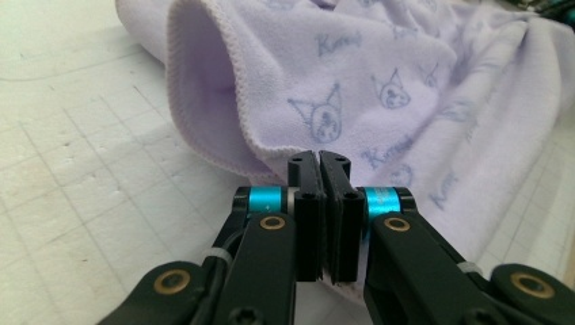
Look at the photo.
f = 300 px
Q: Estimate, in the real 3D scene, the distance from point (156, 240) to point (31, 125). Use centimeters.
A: 9.6 cm
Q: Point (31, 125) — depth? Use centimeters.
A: 15.1 cm
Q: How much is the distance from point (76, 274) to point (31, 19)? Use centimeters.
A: 19.8 cm
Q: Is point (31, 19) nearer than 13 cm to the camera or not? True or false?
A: false
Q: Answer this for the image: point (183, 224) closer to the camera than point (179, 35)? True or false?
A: false
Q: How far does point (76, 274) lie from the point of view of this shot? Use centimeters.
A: 11.2 cm
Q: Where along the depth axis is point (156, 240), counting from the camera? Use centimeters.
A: 12.6 cm
